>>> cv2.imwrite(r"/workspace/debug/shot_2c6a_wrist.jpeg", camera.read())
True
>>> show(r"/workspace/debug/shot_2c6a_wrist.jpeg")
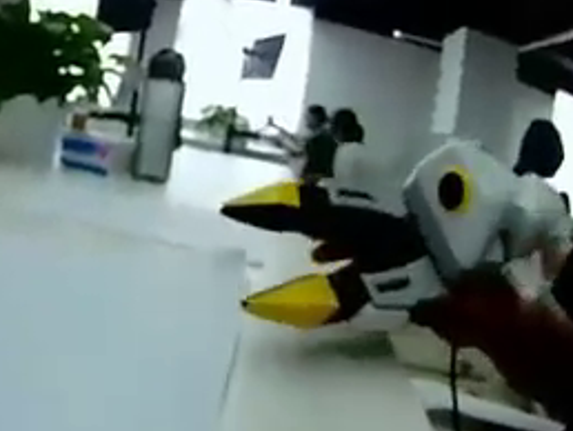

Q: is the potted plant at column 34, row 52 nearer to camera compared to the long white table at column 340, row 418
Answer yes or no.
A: No.
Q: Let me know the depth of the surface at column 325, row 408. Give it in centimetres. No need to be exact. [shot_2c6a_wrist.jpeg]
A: 21 cm.
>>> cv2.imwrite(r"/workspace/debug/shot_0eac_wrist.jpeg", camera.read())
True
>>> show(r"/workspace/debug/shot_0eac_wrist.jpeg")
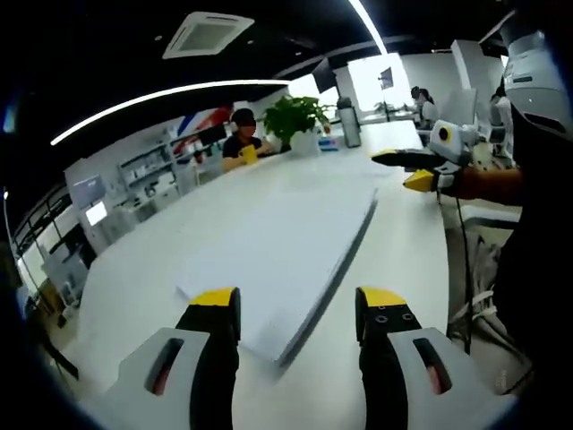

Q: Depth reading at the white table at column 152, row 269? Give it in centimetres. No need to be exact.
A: 31 cm.
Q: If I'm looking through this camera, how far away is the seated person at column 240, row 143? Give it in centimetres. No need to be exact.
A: 131 cm.
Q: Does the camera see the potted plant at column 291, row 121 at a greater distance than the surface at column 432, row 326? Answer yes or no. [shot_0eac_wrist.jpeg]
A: Yes.
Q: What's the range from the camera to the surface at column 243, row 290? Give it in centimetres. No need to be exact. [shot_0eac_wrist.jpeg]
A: 18 cm.
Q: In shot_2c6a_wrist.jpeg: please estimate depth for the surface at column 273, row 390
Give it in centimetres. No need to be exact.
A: 22 cm.
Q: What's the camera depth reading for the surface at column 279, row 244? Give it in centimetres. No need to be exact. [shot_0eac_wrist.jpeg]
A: 25 cm.
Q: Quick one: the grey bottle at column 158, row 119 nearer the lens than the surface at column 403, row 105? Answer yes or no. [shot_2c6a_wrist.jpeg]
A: Yes.
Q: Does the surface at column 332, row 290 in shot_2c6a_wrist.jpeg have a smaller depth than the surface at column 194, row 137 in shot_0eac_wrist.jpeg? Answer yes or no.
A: Yes.
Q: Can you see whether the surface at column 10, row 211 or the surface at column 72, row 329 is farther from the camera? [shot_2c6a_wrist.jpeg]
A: The surface at column 10, row 211.
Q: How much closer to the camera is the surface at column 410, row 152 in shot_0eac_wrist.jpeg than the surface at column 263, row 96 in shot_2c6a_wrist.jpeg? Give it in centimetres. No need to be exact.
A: 536 cm.
